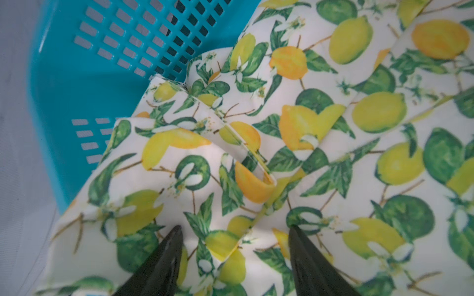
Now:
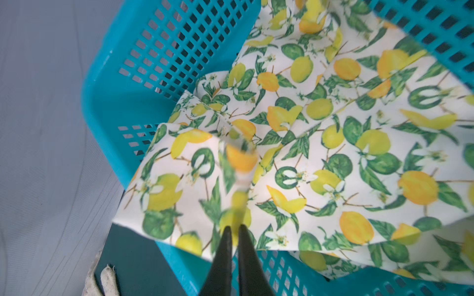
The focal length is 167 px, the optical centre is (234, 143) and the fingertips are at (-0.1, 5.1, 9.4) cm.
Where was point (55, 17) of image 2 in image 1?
out of view
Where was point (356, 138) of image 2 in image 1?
[450, 171]
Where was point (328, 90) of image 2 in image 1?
[400, 77]
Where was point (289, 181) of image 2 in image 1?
[307, 227]
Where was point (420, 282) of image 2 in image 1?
out of view
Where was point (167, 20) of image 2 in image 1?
out of view
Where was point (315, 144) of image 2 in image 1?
[362, 175]
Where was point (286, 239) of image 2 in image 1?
out of view
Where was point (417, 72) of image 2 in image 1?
out of view
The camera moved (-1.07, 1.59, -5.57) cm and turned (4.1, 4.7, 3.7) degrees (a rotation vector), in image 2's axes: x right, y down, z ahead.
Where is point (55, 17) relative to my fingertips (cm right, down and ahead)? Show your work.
Same point in image 1: out of view, so can't triangulate
Depth by eye ≈ 16.7 cm
Right of the camera ≈ -18.0 cm
Down from the camera ≈ -11.9 cm
Offset = (right, down, depth) - fingertips = (-18.0, -11.9, 16.7) - (-0.1, 5.1, 9.4) = (-17.9, -17.0, 7.3) cm
Between the fingers? no
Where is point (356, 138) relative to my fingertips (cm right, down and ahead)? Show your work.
Same point in image 1: (450, 171)
Lens distortion: small
With the camera's turn undone = (450, 171) rotated by (-4.1, -4.7, -3.7) degrees = (420, 168)
Shift in x = 420 - 356 = 64 px
Pixels from centre = 420 - 234 = 186 px
Depth = (focal length · move right - pixels from centre · move ahead) / shift = (167 · (-1.07) - 186 · (-5.57)) / 64 = (-178.69 - (-1036.02)) / 64 = 857.33 / 64 = 13.4 cm
Right of the camera = (x - centre x) · depth / focal length = (356 - 234) · 13.4 / 167 = 9.8 cm
Down from the camera = (y - centre y) · depth / focal length = (138 - 143) · 13.4 / 167 = -0.4 cm
Offset = (right, down, depth) - fingertips = (9.8, -0.4, 13.4) - (-0.1, 5.1, 9.4) = (9.9, -5.5, 4.0) cm
Between the fingers? no
